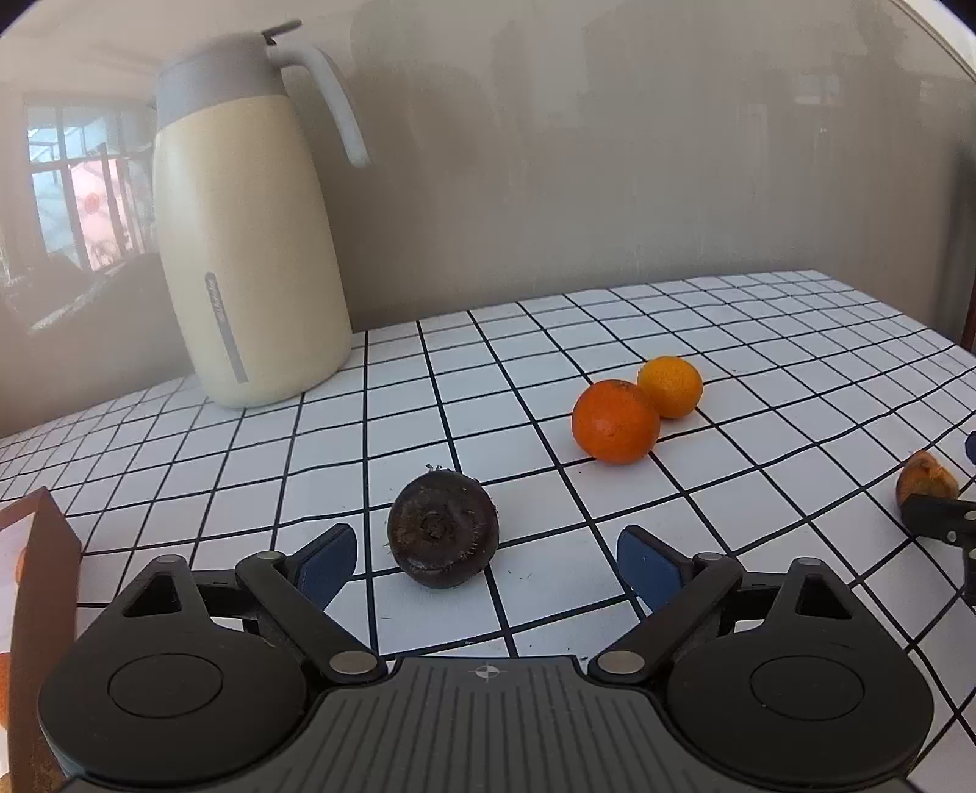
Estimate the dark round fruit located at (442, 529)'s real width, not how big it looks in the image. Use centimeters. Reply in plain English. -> My estimate is 4.2 cm.
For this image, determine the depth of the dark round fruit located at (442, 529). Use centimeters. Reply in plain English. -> About 16.0 cm from the camera.
